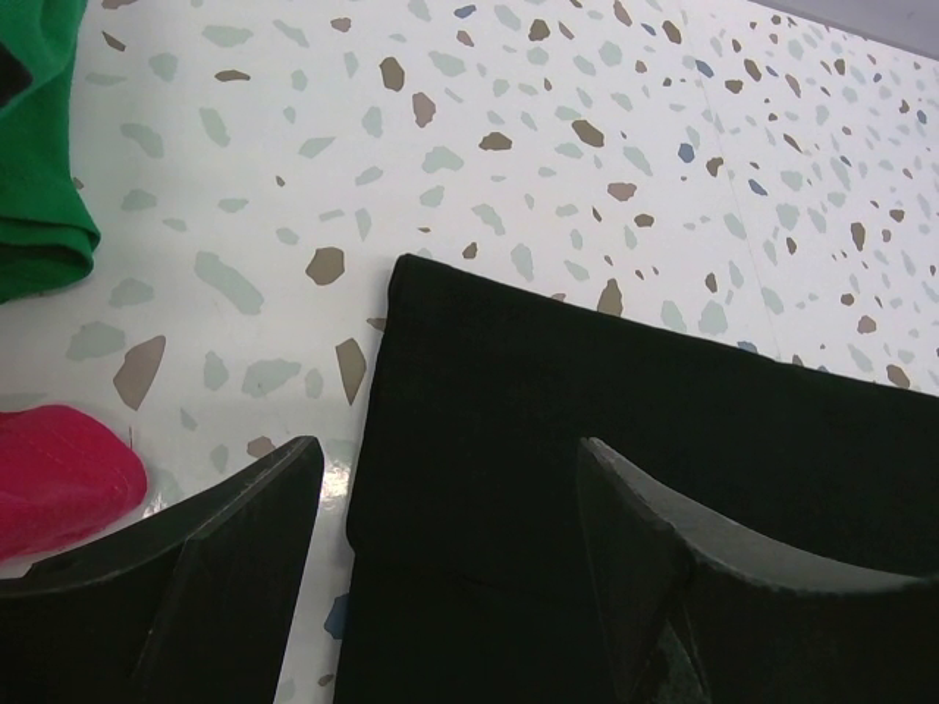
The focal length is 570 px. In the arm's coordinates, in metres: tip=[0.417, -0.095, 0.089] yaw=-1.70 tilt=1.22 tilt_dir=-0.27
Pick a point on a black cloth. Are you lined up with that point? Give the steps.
Black cloth: at (474, 607)
Going straight down, the gripper lands at: (383, 487)
Gap right in the picture ≈ 0.037 m
Gap up in the picture ≈ -0.043 m
Picture right, in the arm's axes = (cos(yaw), sin(yaw)) = (cos(-1.70), sin(-1.70)) = (-0.129, -0.992)
Picture up, in the arm's axes = (-sin(yaw), cos(yaw)) = (0.992, -0.129)
Move = gap right × picture right + gap up × picture up = 0.037 × (-0.129, -0.992) + (-0.043) × (0.992, -0.129) = (-0.047, -0.031) m
New position = tip + move = (0.417, -0.095) + (-0.047, -0.031) = (0.370, -0.126) m
Length of the move = √((-0.047)² + (-0.031)²) = 0.056 m
Lined up (within 0.02 m)? 0.056 ≥ 0.02, so no
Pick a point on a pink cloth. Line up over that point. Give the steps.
Pink cloth: at (69, 475)
Going straight down, the gripper lands at: (383, 487)
Gap right in the picture ≈ -0.094 m
Gap up in the picture ≈ -0.005 m, ignoring height (the point only appears above the landing spot because of the viewpoint)
Picture right, in the arm's axes = (cos(yaw), sin(yaw)) = (cos(-1.70), sin(-1.70)) = (-0.129, -0.992)
Picture up, in the arm's axes = (-sin(yaw), cos(yaw)) = (0.992, -0.129)
Move = gap right × picture right + gap up × picture up = -0.094 × (-0.129, -0.992) + (-0.005) × (0.992, -0.129) = (0.007, 0.094) m
New position = tip + move = (0.417, -0.095) + (0.007, 0.094) = (0.424, -0.001) m
Length of the move = √(0.007² + 0.094²) = 0.094 m
Lined up to begin with (within 0.02 m)? 0.094 ≥ 0.02, so no
